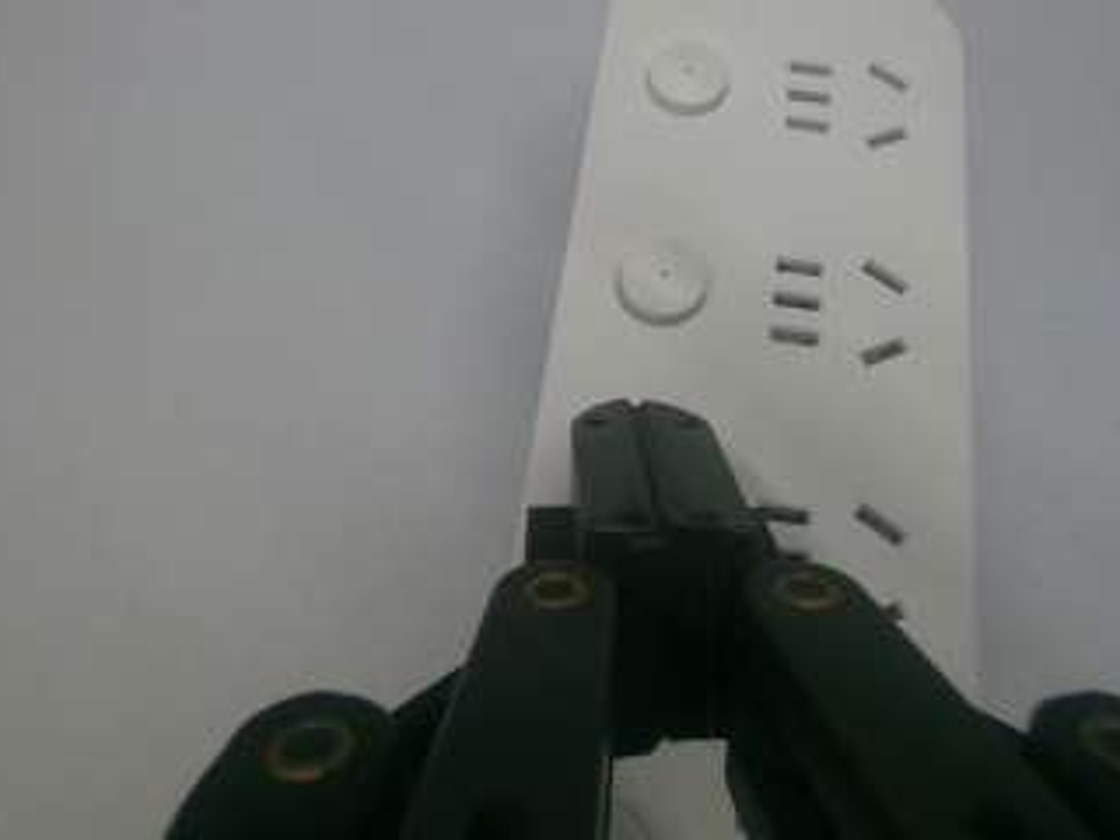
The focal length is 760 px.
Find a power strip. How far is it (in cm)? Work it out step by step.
Location: (768, 288)
Endpoints: (551, 348), (967, 348)
Span in the image = 967 - 551 = 416 px
Physical span ≈ 6.6 cm
Distance from the camera = focal length * physical span / span in the image = 760 * 6.6 / 416 = 12.1 cm
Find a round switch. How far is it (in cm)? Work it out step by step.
Location: (663, 274)
Endpoints: (631, 253), (691, 313)
Span in the image = sqrt((691 - 631)^2 + (313 - 253)^2) = 85 px
Physical span ≈ 1.4 cm
Distance from the camera = focal length * physical span / span in the image = 760 * 1.4 / 85 = 12.5 cm
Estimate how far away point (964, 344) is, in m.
0.120
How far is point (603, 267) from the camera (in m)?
0.124
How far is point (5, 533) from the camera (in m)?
0.141
